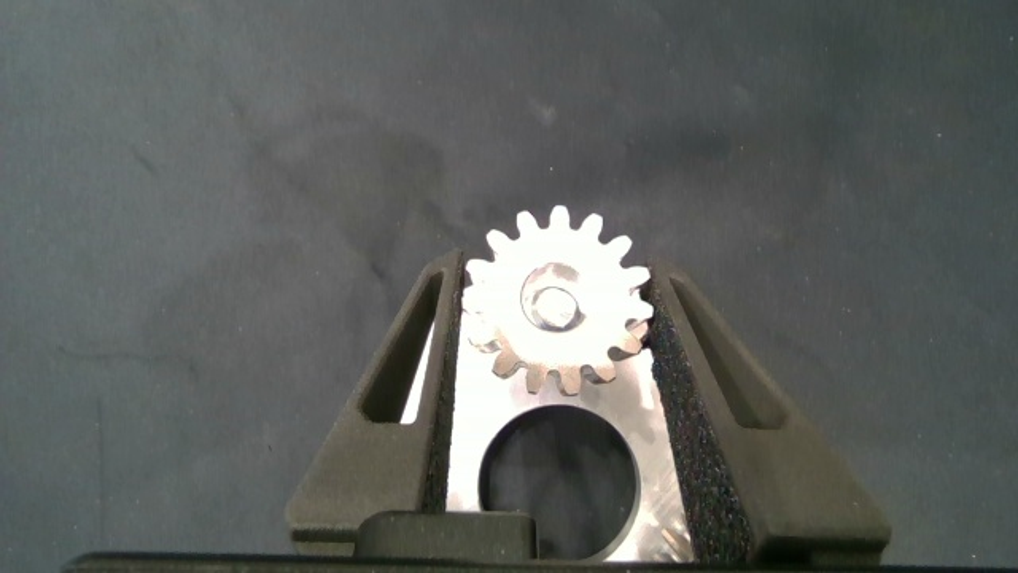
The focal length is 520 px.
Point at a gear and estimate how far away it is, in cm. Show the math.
Position in the image: (552, 301)
Opposite edges: (557, 207), (557, 382)
Size in the image = 382 - 207 = 175 px
Actual size ≈ 3.8 cm
Depth = focal length · actual size / size in the image = 520 · 3.8 / 175 = 11.3 cm
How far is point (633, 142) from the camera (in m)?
0.182
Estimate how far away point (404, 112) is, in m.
0.184
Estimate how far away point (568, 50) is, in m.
0.187
